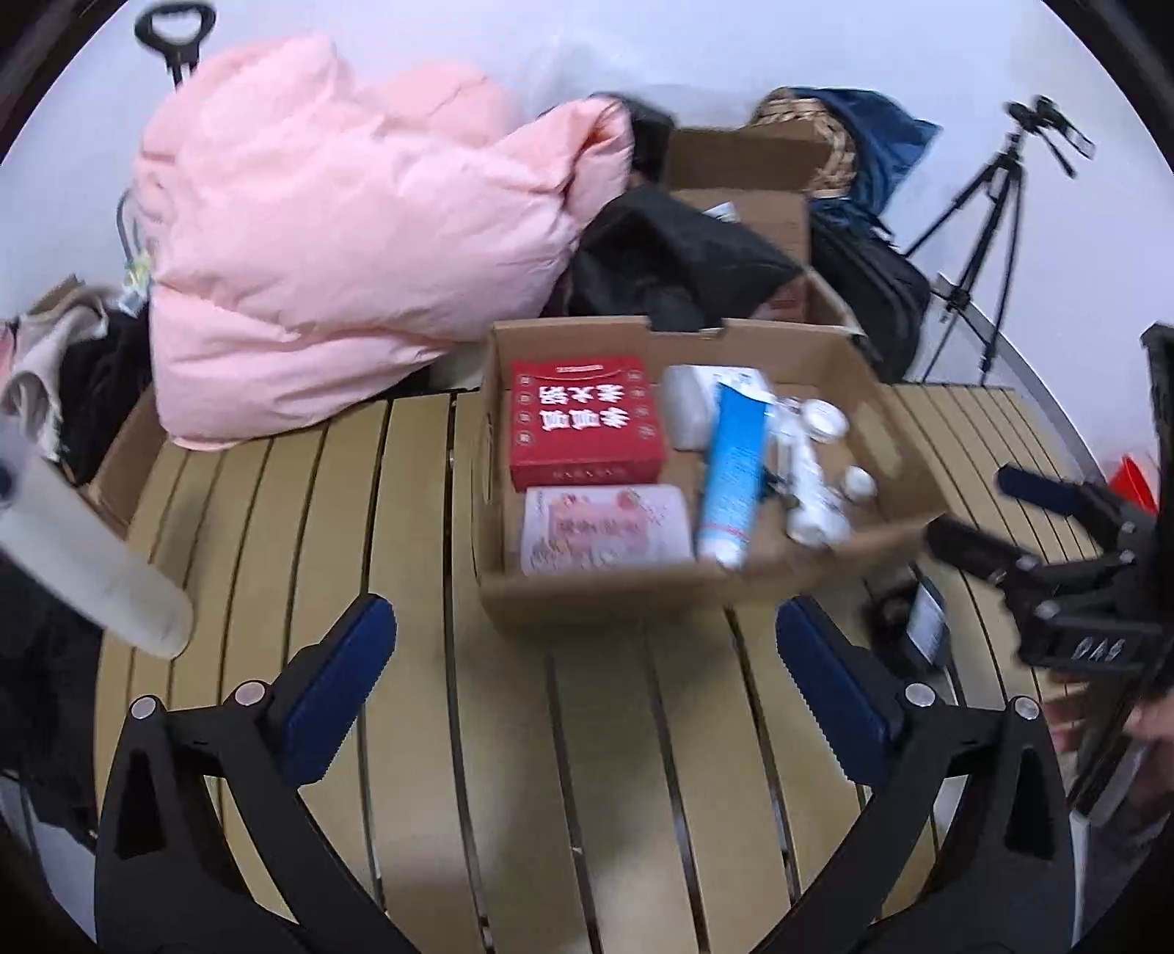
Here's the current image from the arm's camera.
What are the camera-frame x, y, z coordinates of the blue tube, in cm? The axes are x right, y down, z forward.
(9.8, -1.2, 27.9)
